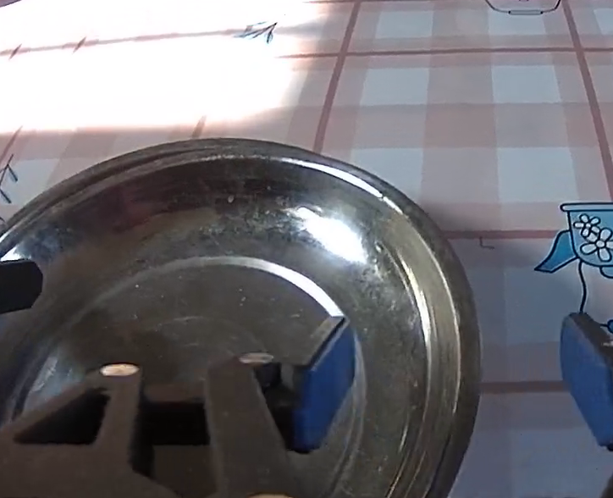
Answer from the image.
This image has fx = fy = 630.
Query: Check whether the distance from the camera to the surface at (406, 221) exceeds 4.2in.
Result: yes
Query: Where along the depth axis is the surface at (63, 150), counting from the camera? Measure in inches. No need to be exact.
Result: 14in
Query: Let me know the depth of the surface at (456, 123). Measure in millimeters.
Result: 295mm
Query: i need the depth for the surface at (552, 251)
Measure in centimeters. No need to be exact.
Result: 24cm
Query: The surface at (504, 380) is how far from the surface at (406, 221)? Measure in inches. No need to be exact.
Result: 3in
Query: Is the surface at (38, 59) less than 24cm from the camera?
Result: no
